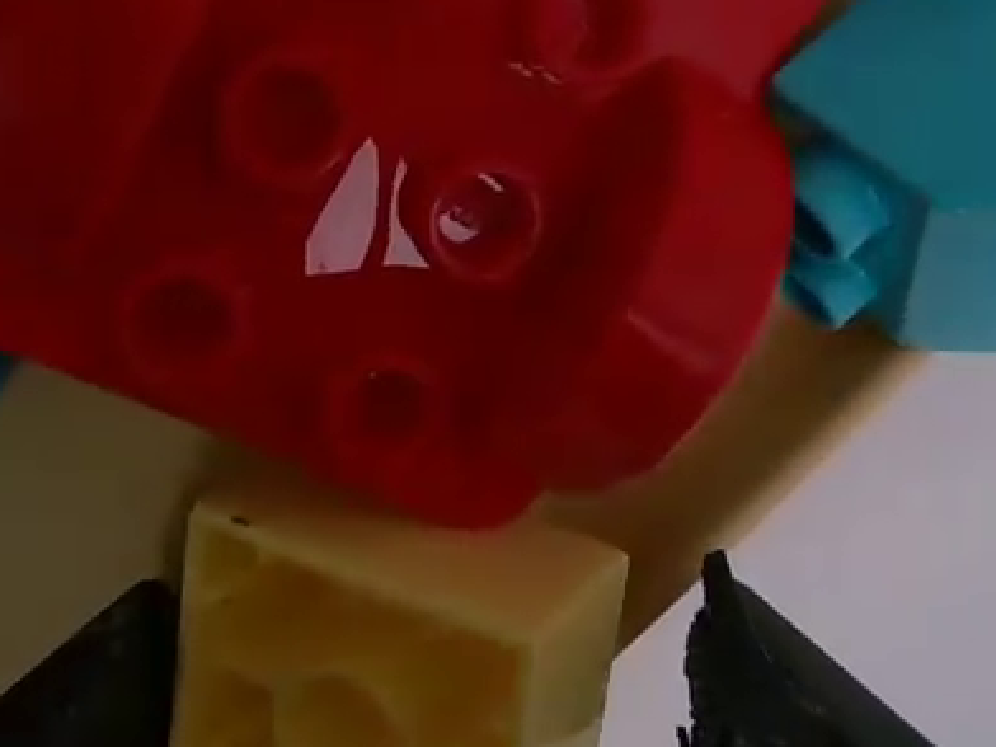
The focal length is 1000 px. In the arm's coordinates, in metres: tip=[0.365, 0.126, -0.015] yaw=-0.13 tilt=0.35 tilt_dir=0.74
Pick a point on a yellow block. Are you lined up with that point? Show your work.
Yellow block: at (351, 743)
Going straight down, the gripper lands at: (430, 638)
Gap right in the image ≈ -0.011 m
Gap up in the image ≈ 0.005 m (measured parallel to the ground, though from here the point appears below the landing spot)
Image right, in the arm's axes = (cos(yaw), sin(yaw)) = (cos(-0.13), sin(-0.13)) = (0.992, -0.130)
Image up, in the arm's axes = (-sin(yaw), cos(yaw)) = (0.130, 0.992)
Move = gap right * image right + gap up * image up = -0.011 * (0.992, -0.130) + 0.005 * (0.130, 0.992) = (-0.010, 0.006) m
Target = tip + move = (0.365, 0.126) + (-0.010, 0.006) = (0.355, 0.132) m
Distance to move = sqrt((-0.010)^2 + 0.006^2) = 0.012 m
Lined up (within 0.02 m)? 0.012 < 0.02, so yes
